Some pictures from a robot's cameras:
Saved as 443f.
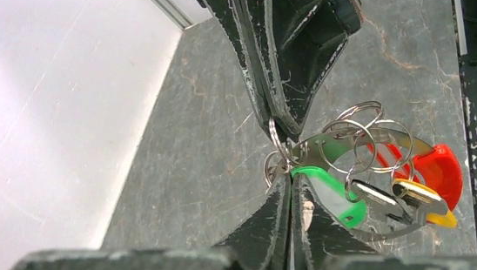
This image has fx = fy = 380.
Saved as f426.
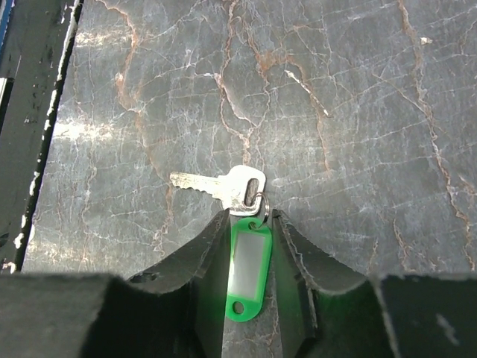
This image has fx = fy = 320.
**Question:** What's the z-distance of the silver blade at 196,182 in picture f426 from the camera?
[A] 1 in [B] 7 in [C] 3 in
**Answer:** [B]

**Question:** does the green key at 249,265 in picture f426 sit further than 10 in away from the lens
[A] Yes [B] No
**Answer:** [B]

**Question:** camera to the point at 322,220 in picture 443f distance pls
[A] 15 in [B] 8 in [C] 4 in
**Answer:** [C]

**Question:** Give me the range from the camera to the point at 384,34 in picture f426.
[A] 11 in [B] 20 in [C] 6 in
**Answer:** [C]

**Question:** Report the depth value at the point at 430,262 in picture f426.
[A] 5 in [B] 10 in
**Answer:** [A]

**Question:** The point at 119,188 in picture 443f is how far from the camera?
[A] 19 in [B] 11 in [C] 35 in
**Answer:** [C]

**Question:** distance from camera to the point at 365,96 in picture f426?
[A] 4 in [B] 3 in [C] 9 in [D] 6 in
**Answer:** [D]

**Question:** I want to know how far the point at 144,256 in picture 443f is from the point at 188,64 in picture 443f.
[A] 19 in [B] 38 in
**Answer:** [B]

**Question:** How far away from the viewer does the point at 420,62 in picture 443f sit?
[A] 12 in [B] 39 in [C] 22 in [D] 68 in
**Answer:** [C]

